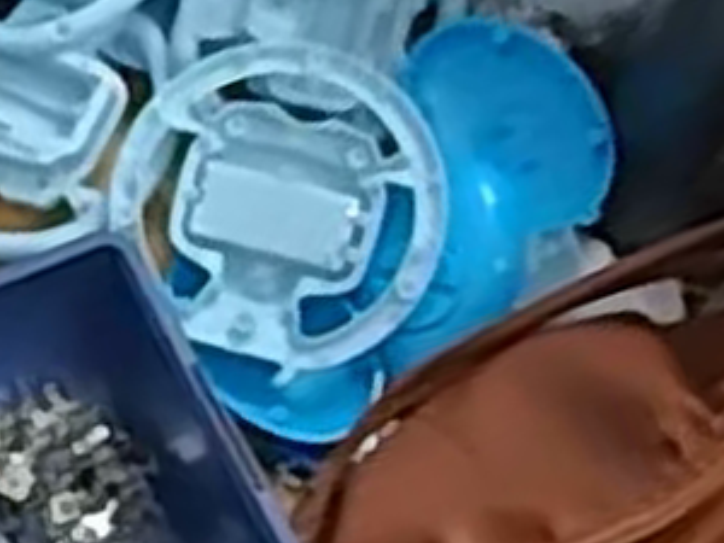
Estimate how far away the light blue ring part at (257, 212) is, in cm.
60.1
